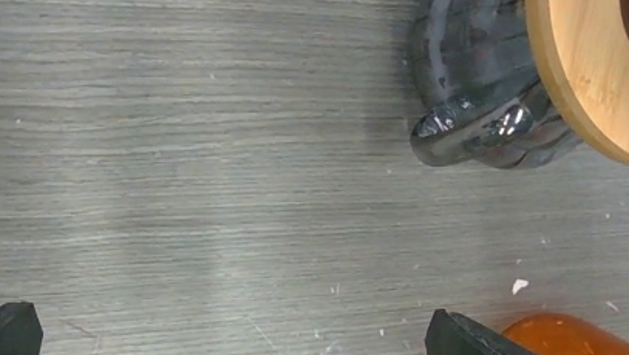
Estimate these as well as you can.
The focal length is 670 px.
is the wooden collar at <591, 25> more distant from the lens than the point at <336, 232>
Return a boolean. False
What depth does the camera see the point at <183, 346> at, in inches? 11.3 in.
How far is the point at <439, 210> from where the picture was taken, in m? 0.340 m.
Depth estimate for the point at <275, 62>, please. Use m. 0.308 m.
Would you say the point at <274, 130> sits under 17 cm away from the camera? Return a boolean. False
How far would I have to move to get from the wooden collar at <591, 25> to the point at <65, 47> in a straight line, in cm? 19.6 cm.
